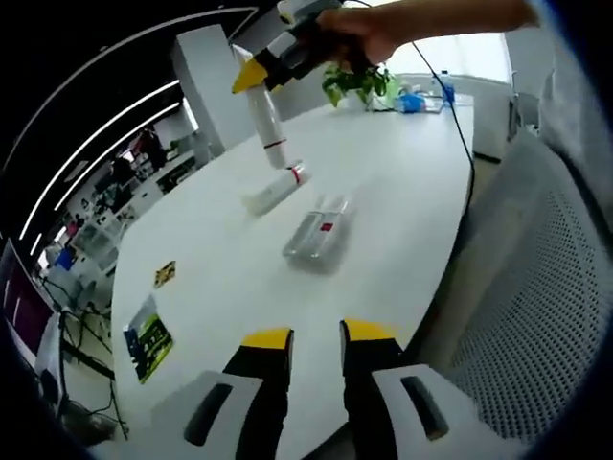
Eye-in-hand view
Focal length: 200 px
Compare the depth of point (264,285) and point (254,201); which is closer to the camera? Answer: Point (264,285).
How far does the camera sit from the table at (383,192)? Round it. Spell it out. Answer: Thirty-three centimetres.
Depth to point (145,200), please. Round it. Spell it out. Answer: One hundred sixty-seven centimetres.
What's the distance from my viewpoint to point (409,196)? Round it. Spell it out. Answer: Thirty centimetres.
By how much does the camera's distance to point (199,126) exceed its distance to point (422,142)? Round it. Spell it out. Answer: Two hundred one centimetres.
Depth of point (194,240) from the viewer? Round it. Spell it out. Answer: Forty-one centimetres.
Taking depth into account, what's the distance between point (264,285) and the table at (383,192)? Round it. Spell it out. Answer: Twenty-four centimetres.
